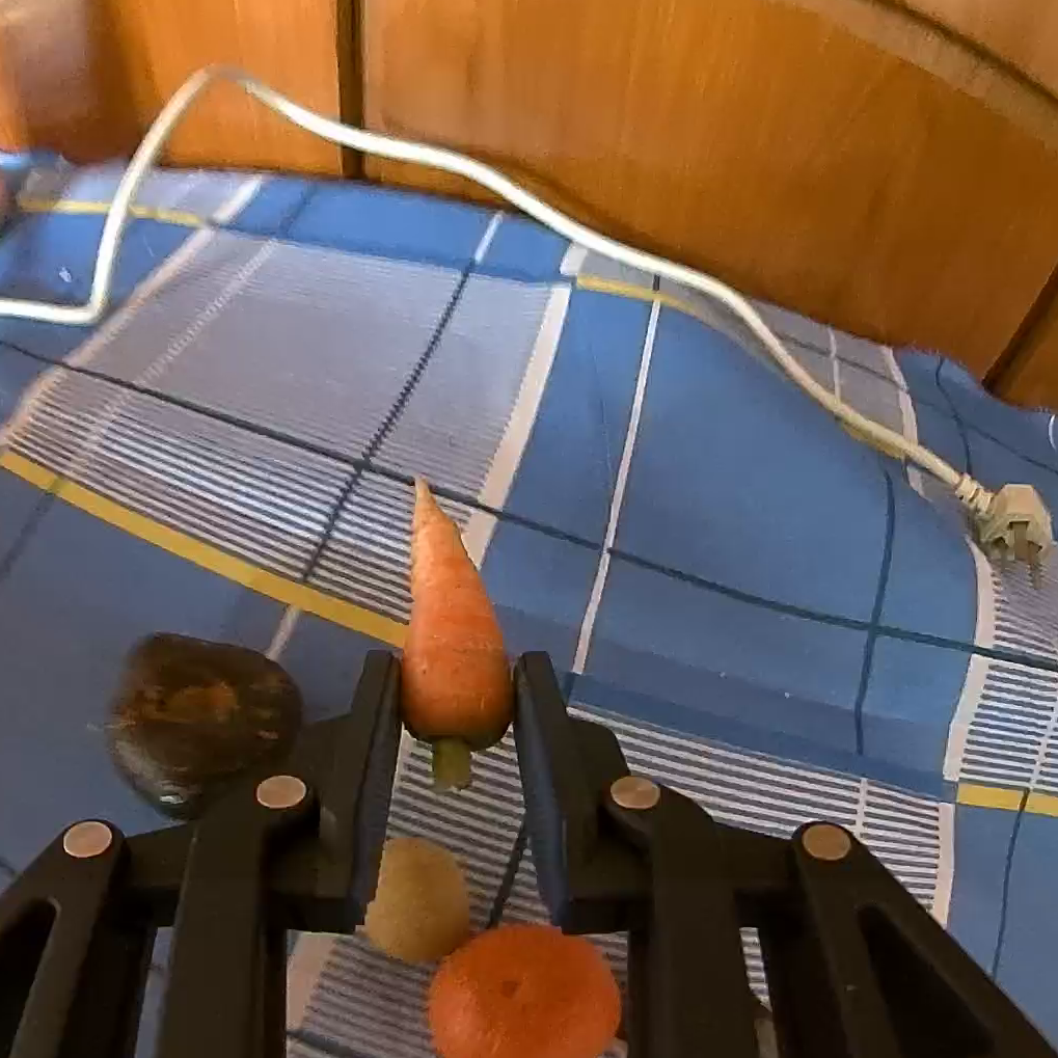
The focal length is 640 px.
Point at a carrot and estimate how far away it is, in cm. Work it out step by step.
Pixel: (452, 638)
Endpoints: (405, 633), (503, 633)
Size in the image = 503 - 405 = 98 px
Actual size ≈ 1.8 cm
Depth = focal length × actual size / size in the image = 640 × 1.8 / 98 = 11.8 cm
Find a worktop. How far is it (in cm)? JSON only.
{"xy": [730, 503], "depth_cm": 19.3}
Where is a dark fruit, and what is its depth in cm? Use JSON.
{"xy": [206, 721], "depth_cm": 12.5}
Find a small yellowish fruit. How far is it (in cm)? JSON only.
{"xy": [418, 902], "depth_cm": 11.2}
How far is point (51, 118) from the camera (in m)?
0.329
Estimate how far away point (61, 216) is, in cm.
28.4
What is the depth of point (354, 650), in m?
0.164
